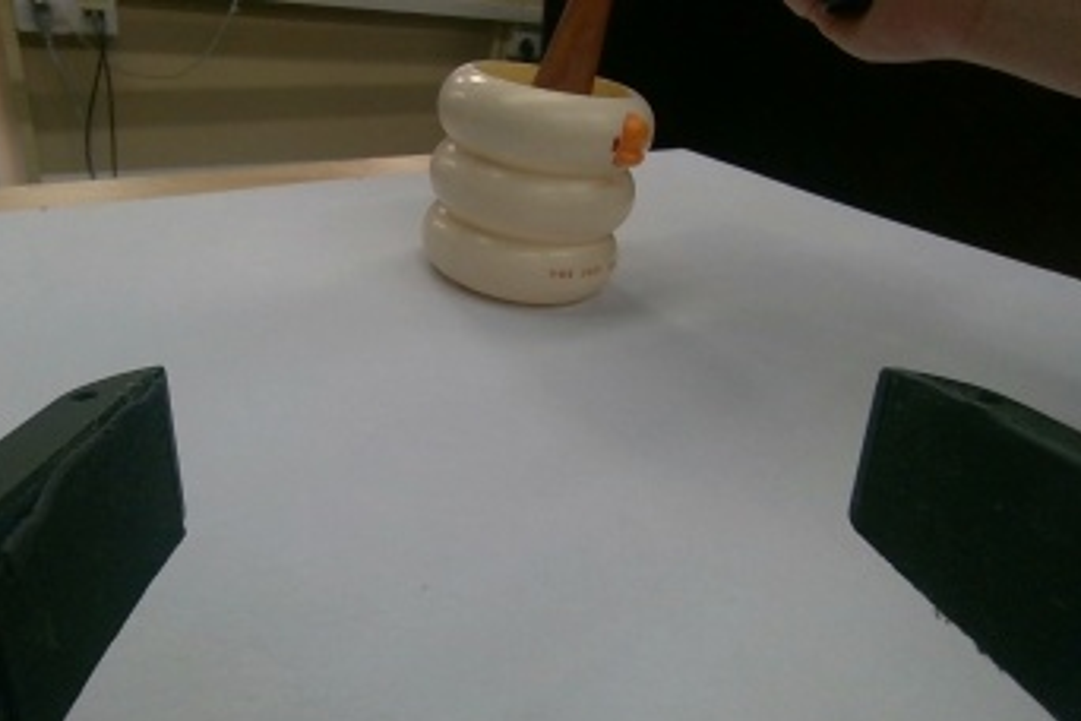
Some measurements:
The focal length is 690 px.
Q: Teleop here, how wide is the cream holder so I can set the jaws?
A: About 9.9 cm.
